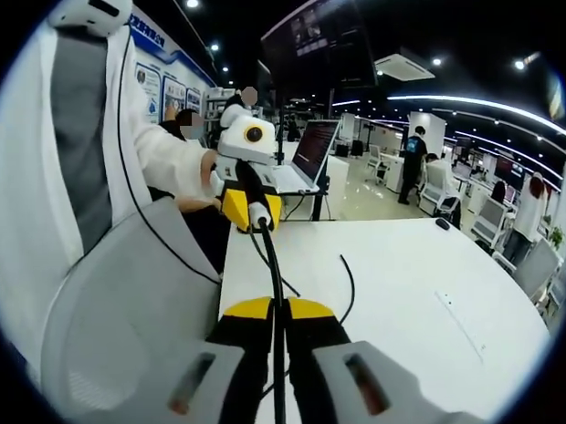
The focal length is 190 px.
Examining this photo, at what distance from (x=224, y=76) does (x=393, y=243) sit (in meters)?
4.971

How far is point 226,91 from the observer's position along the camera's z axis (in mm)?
3703

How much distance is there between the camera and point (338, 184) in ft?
7.055

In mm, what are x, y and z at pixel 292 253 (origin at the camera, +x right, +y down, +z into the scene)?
(28, 121, 559)

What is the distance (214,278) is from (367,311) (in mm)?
365

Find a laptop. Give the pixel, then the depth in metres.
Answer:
(309, 152), 0.720 metres

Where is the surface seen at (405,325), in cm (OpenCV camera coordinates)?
(28.0, 25.8, 31.5)

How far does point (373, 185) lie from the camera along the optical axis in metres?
4.016

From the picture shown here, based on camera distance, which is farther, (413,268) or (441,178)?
(441,178)

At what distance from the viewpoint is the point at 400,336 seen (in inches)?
11.38

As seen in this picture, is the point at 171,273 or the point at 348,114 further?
the point at 348,114

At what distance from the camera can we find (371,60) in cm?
34.6

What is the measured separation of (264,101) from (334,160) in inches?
44.61

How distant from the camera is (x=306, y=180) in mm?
691

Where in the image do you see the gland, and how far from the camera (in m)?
(259, 216), 0.185 m

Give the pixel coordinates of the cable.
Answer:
(271, 257)

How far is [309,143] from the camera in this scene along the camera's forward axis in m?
0.754

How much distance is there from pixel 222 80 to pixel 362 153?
4.596 meters

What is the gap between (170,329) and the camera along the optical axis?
0.756ft

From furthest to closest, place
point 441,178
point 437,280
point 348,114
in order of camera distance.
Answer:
point 348,114 → point 441,178 → point 437,280
